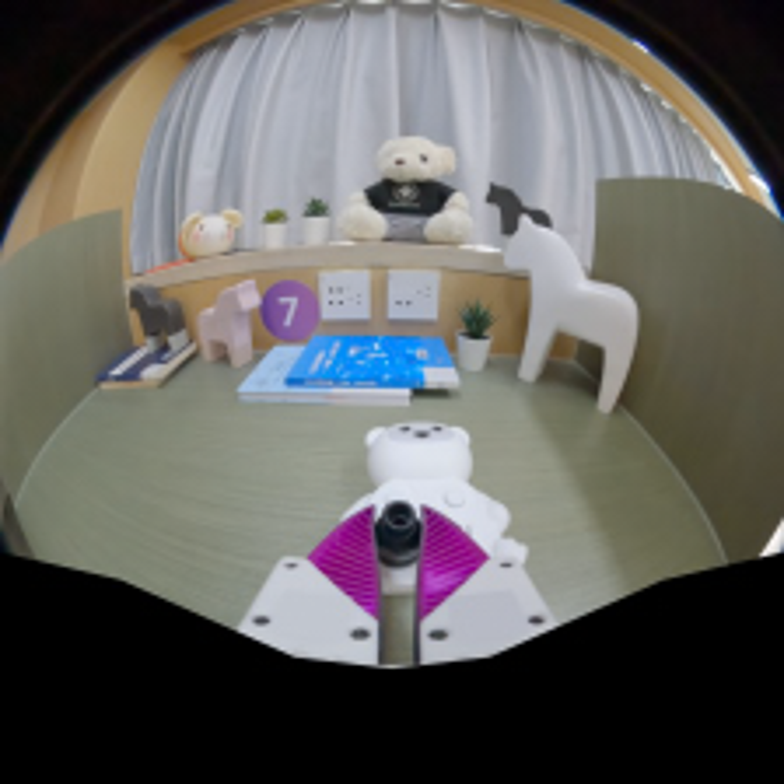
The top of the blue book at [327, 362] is 1.3 inches above the tabletop.
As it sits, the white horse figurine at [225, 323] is 5.3 inches tall.
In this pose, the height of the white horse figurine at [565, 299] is 9.1 inches.
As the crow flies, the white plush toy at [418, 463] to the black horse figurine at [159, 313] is 21.7 inches.
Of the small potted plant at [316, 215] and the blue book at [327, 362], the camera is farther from the small potted plant.
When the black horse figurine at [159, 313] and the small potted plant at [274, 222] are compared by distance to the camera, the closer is the black horse figurine.
